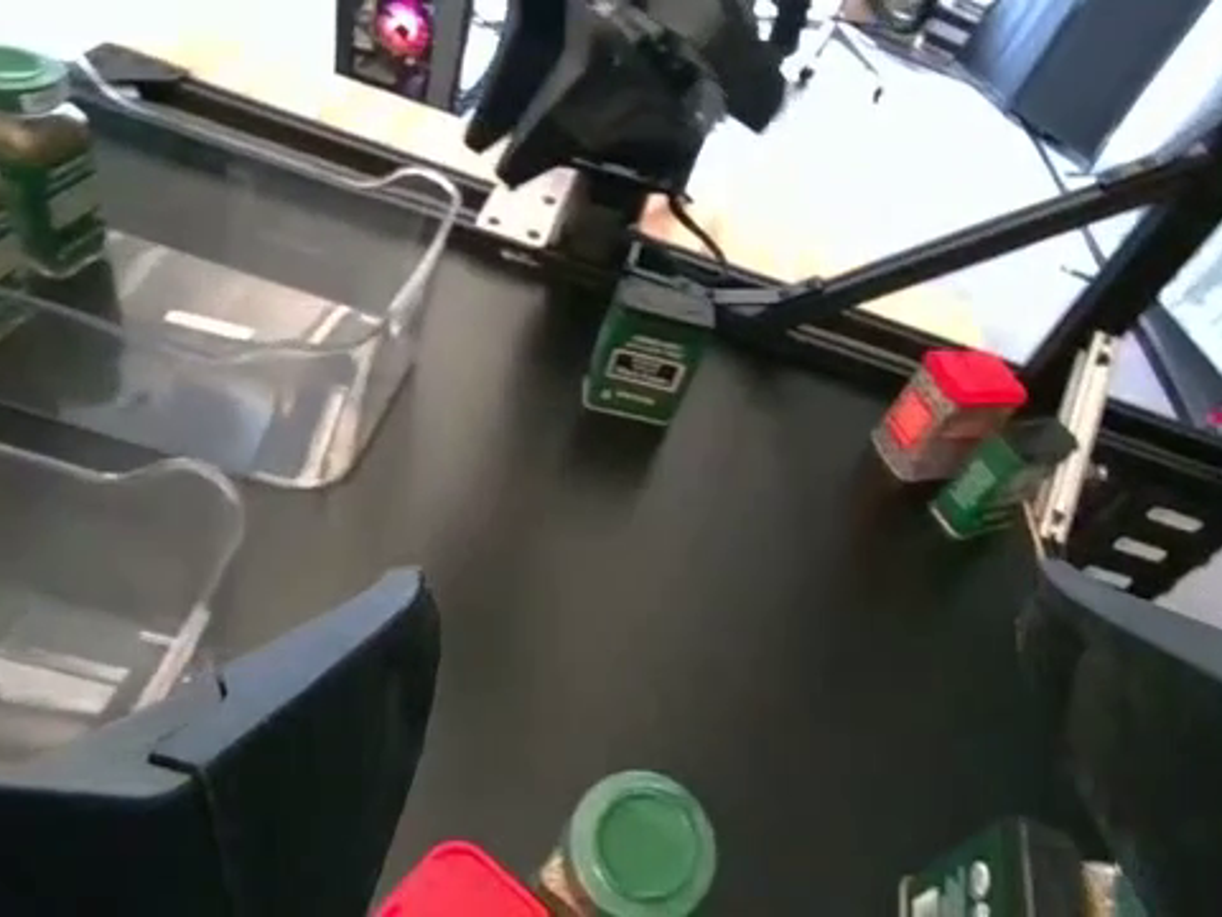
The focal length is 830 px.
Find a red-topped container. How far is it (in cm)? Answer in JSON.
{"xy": [961, 398], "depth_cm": 51.7}
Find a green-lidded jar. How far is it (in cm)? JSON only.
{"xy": [627, 867], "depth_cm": 23.1}
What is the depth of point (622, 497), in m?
0.477
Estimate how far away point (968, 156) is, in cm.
343.1
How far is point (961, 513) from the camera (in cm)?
53.2
